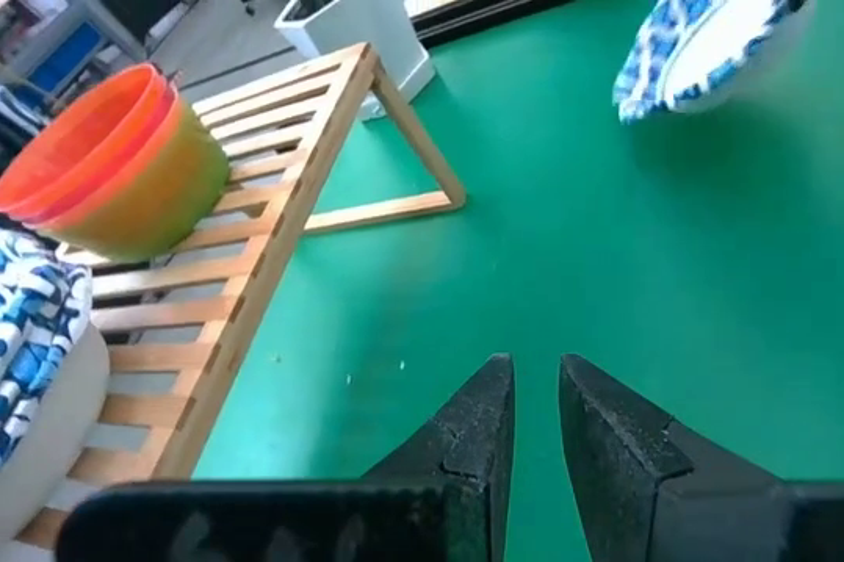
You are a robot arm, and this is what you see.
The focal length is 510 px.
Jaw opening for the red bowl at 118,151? Approximately 10.5 centimetres.
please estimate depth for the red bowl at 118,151 Somewhere near 27.0 centimetres.
